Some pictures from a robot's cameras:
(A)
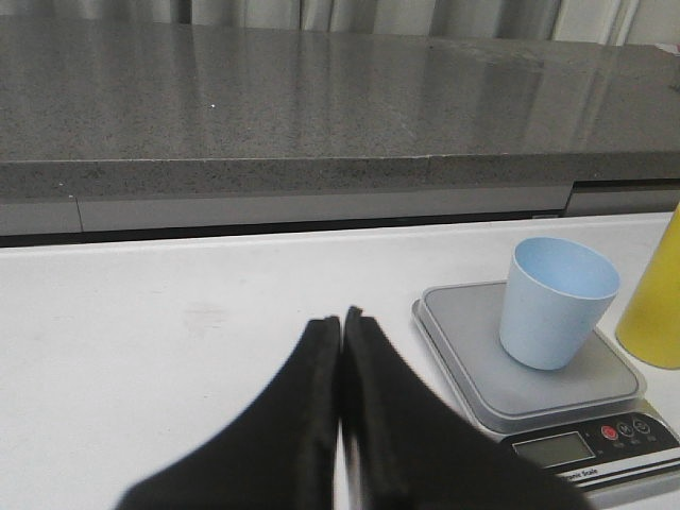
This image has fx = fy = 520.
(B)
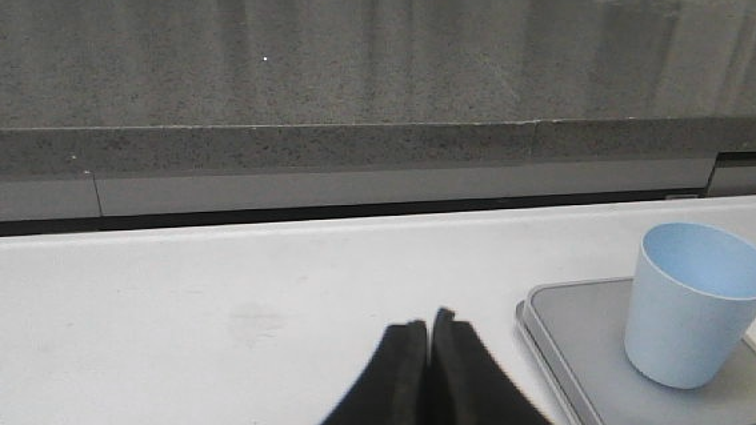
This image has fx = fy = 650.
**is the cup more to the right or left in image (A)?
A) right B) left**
A) right

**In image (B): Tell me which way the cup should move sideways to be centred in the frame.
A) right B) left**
B) left

